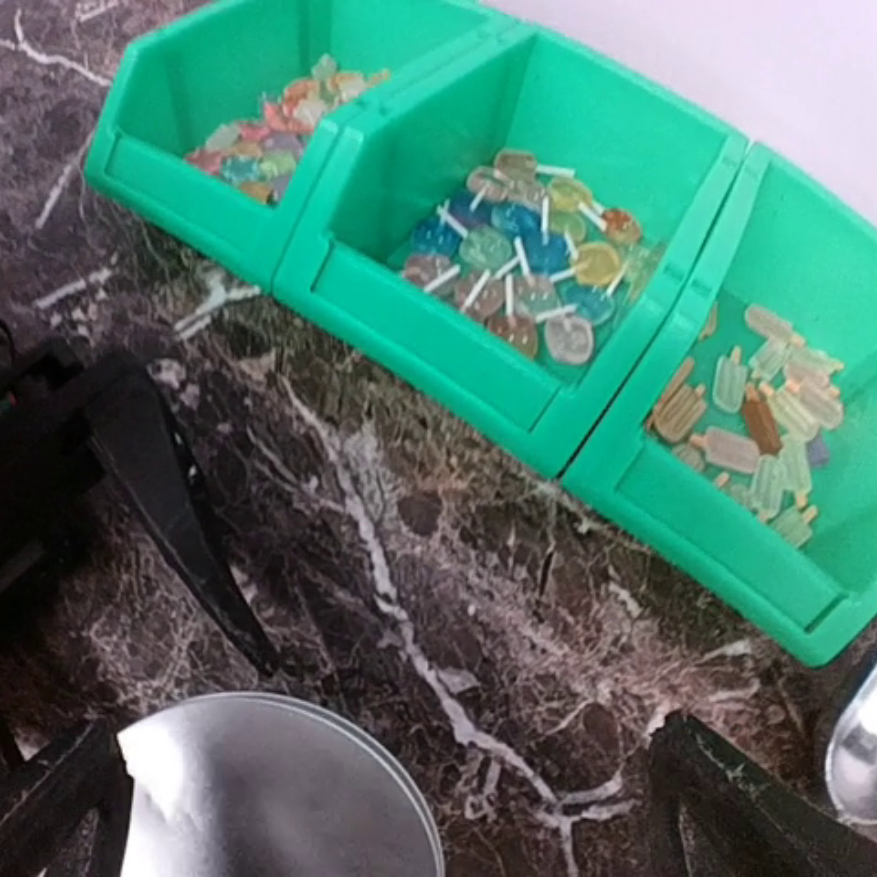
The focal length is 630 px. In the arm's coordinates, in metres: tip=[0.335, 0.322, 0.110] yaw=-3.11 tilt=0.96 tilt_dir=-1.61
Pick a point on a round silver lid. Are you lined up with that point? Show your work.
Round silver lid: pixel (253, 784)
Going straight down, the gripper lands at: (373, 757)
Offset right in the picture ≈ -0.025 m
Offset up in the picture ≈ -0.007 m
Picture right, in the arm's axes = (cos(yaw), sin(yaw)) = (cos(-3.11), sin(-3.11)) = (-1.000, -0.032)
Picture up, in the arm's axes = (-sin(yaw), cos(yaw)) = (0.032, -1.000)
Move = offset right × picture right + offset up × picture up = -0.025 × (-1.000, -0.032) + (-0.007) × (0.032, -1.000) = (0.025, 0.008) m
Target = tip + move = (0.335, 0.322) + (0.025, 0.008) = (0.360, 0.330) m
Length of the move = √(0.025² + 0.008²) = 0.026 m
Lined up (within 0.02 m)? 0.026 ≥ 0.02, so no
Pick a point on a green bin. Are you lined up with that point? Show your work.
Green bin: pixel (790, 251)
Going straight down, the gripper lands at: (373, 757)
Offset right in the picture ≈ 0.196 m
Offset up in the picture ≈ 0.196 m
Picture right, in the arm's axes = (cos(yaw), sin(yaw)) = (cos(-3.11), sin(-3.11)) = (-1.000, -0.032)
Picture up, in the arm's axes = (-sin(yaw), cos(yaw)) = (0.032, -1.000)
Move = offset right × picture right + offset up × picture up = 0.196 × (-1.000, -0.032) + 0.196 × (0.032, -1.000) = (-0.190, -0.202) m
Target = tip + move = (0.335, 0.322) + (-0.190, -0.202) = (0.145, 0.120) m
Length of the move = √((-0.190)² + (-0.202)²) = 0.277 m
Lined up (within 0.02 m)? 0.277 ≥ 0.02, so no
